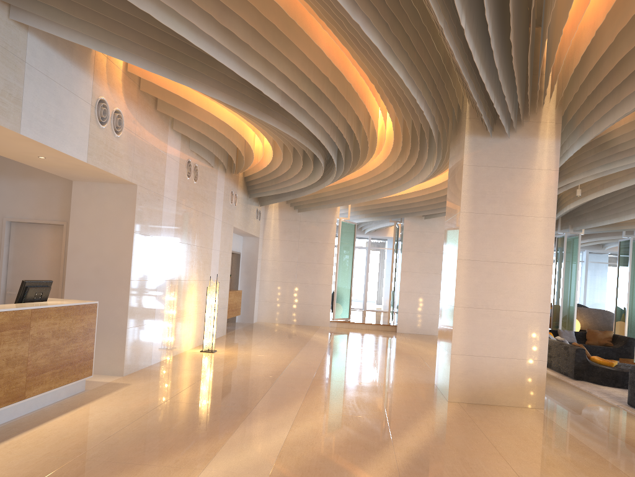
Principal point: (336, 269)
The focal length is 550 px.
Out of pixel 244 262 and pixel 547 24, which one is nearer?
pixel 547 24

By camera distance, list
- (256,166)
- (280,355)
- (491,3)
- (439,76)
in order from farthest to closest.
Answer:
(256,166) > (280,355) > (439,76) > (491,3)

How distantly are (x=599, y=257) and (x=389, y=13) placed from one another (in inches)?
887

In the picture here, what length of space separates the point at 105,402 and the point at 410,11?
198 inches

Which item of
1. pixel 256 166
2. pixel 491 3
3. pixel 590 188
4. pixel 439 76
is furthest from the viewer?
pixel 256 166

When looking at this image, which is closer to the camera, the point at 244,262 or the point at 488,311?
the point at 488,311

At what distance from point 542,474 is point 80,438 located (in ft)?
12.9

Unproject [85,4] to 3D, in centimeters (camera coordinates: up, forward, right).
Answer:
(233, 484, -221)

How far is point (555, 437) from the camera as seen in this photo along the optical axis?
5798mm

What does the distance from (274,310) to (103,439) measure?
12524mm

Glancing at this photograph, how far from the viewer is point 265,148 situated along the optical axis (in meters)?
12.6

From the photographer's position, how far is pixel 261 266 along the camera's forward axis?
56.7 ft

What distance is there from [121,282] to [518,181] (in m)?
5.48

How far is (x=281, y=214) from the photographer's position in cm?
1730

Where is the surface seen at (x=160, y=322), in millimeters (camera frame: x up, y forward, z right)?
(-829, 8723, -2786)

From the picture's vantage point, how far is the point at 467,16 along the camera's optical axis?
4384mm

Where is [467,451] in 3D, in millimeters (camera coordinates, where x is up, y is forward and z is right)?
(-1675, 5081, 1208)

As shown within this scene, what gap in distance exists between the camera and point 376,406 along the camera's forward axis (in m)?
6.68

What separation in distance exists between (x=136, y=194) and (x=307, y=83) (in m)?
2.81

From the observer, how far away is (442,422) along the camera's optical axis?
6.10 m

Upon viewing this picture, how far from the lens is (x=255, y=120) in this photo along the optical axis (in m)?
8.09

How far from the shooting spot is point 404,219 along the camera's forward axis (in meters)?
16.9

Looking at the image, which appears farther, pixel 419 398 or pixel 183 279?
pixel 183 279
